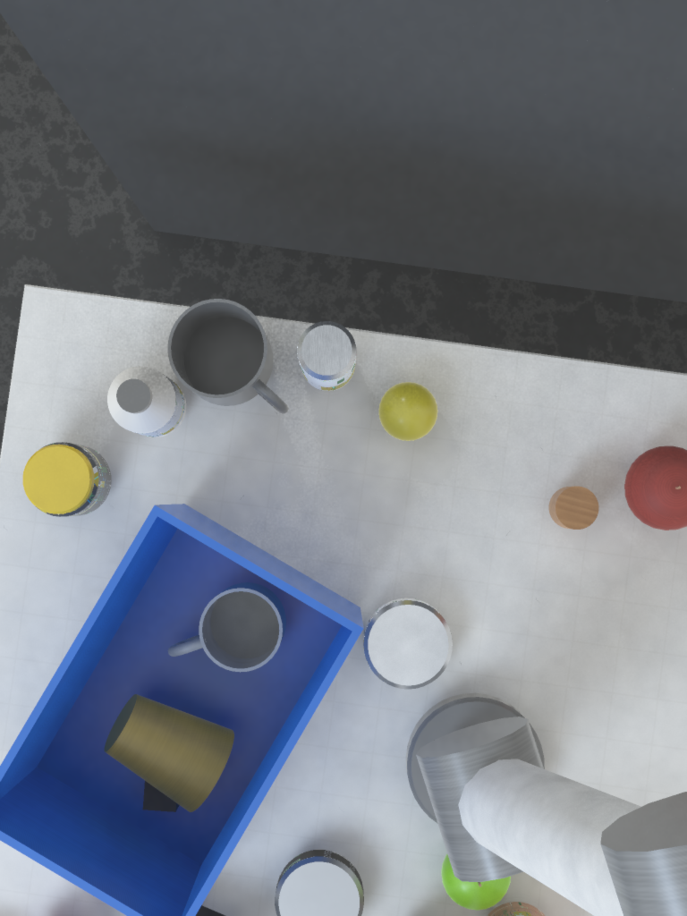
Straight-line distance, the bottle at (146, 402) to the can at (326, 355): 16 cm.
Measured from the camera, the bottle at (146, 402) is 123 cm away.
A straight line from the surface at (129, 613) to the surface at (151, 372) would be 25 cm long.
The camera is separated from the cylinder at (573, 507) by 133 cm.
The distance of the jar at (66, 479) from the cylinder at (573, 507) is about 48 cm.
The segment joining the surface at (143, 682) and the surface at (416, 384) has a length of 39 cm.
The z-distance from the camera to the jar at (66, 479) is 128 cm.
